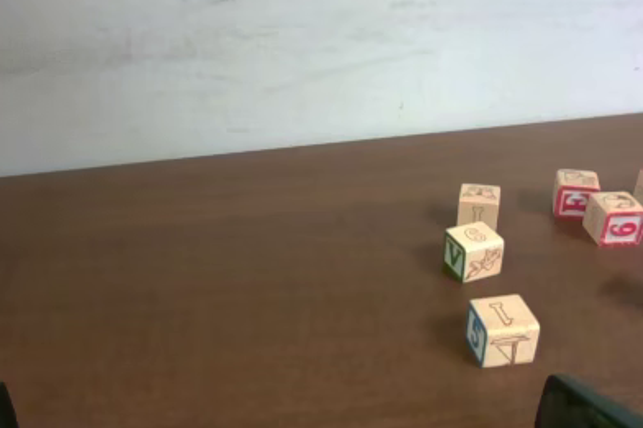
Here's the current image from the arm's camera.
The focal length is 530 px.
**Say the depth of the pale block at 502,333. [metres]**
about 0.309 metres

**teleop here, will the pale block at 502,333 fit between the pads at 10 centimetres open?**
yes

